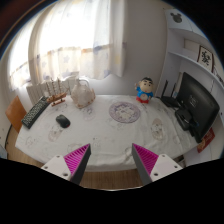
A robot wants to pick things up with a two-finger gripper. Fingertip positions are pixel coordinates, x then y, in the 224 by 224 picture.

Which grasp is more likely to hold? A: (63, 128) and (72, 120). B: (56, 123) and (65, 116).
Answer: B

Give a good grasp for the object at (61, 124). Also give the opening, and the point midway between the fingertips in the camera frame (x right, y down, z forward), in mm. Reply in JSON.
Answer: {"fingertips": [[58, 125], [67, 117]], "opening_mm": 86, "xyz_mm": [-317, 63, 500]}

